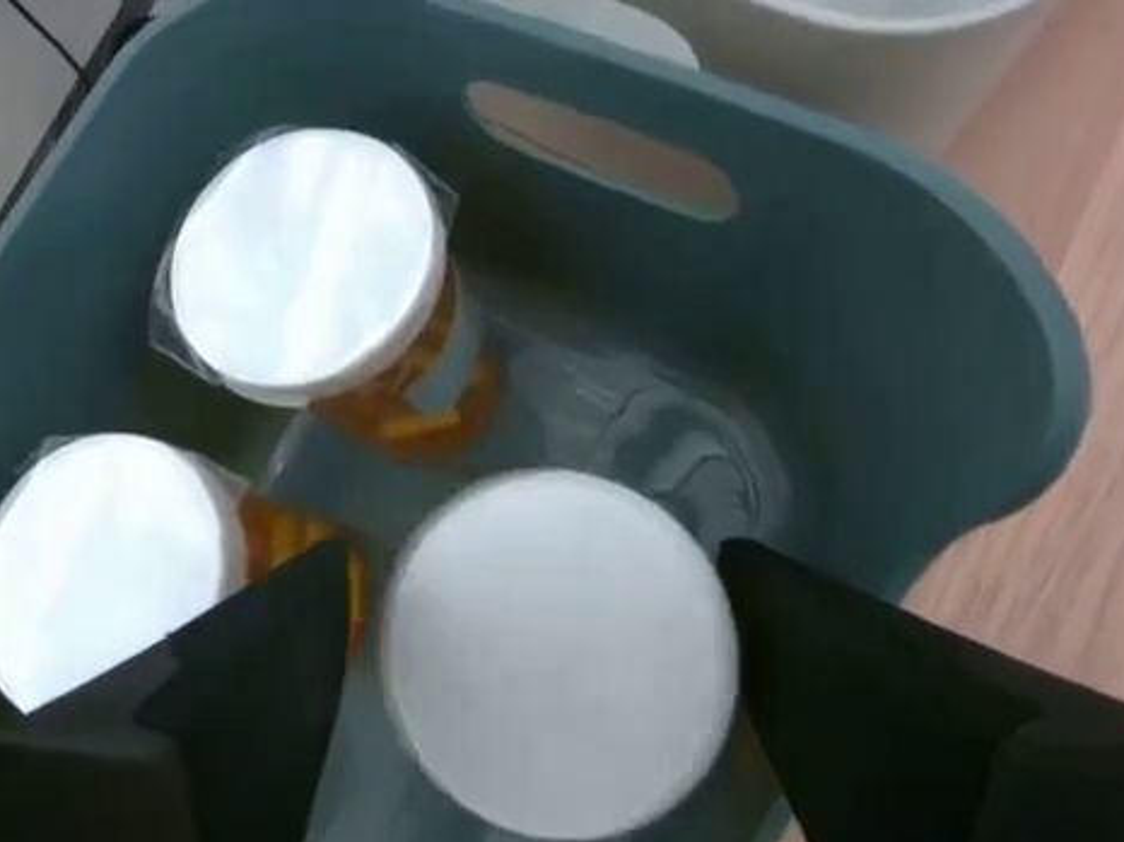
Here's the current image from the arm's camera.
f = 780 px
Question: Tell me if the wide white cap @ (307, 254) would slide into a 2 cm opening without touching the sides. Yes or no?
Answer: no

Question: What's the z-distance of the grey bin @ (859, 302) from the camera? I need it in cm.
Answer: Maybe 10.9 cm.

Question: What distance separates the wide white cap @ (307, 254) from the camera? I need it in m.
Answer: That's 0.118 m.

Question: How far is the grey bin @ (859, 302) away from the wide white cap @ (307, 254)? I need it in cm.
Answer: Around 8.0 cm.

